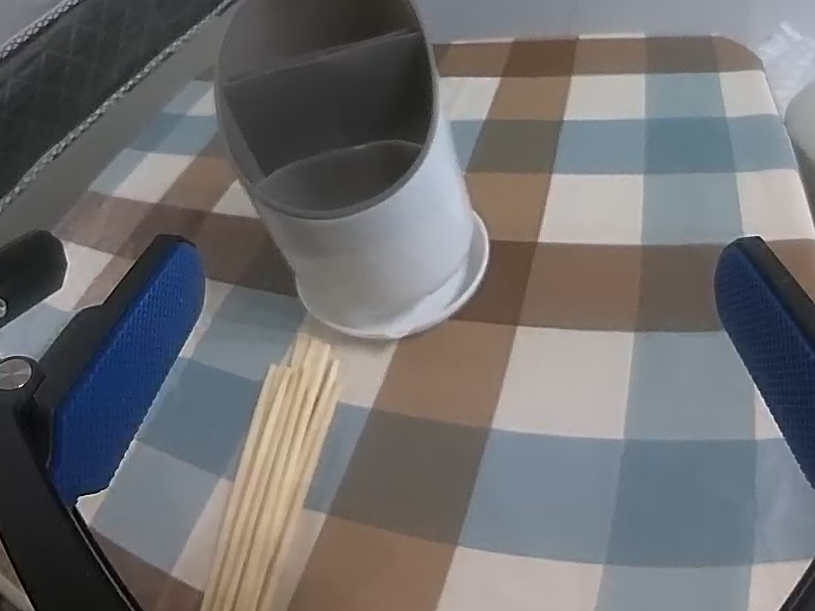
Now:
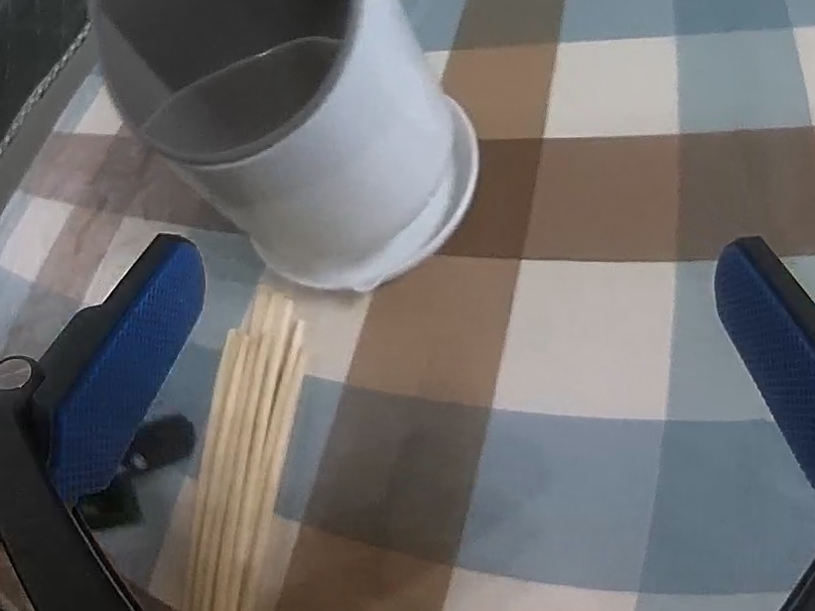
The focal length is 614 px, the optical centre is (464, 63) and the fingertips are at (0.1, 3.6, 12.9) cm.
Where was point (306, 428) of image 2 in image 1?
[336, 442]
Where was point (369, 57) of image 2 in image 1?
[434, 160]
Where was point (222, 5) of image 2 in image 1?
[320, 108]
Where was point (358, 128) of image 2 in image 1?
[417, 210]
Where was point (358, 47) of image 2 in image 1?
[431, 152]
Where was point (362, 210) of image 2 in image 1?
[404, 275]
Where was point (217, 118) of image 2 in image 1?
[311, 187]
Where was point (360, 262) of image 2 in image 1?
[393, 317]
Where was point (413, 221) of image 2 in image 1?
[437, 290]
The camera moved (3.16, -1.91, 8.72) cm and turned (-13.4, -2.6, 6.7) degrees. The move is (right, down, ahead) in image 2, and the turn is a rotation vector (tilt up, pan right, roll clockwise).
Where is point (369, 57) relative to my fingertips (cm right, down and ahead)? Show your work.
Same point in image 1: (434, 160)
Lens distortion: small
Corrected for the turn = (434, 160) rotated by (13.4, 2.6, -6.7) degrees = (465, 17)
Disparity in x = 465 - 369 = 96 px
Pixels from centre = 465 - 464 = 1 px
Depth = (focal length * move right - pixels from centre * move ahead) / disparity = (614 * 3.16 - 1 * 8.72) / 96 = (1940.24 - 8.72) / 96 = 1931.52 / 96 = 20.1 cm
Right of the camera = (x - centre x) * depth / focal length = (369 - 464) * 20.1 / 614 = -3.1 cm
Down from the camera = (y - centre y) * depth / focal length = (57 - 63) * 20.1 / 614 = -0.2 cm
From the fingertips = (right, down, depth) - fingertips = (-3.1, -0.2, 20.1) - (0.1, 3.6, 12.9) = (-3.2, -3.8, 7.2) cm
Would closing now pinch that exact spot? no
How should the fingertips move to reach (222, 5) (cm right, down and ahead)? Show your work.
Same point in image 1: (320, 108)
Lens distortion: too large to triangulate
Estimated depth ~ 22.0 cm
Right of the camera ~ -9.2 cm
Down from the camera ~ -2.2 cm
From the fingertips = (right, down, depth) - fingertips = (-9.2, -2.2, 22.0) - (0.1, 3.6, 12.9) = (-9.3, -5.8, 9.1) cm
Would closing now pinch that exact spot? no
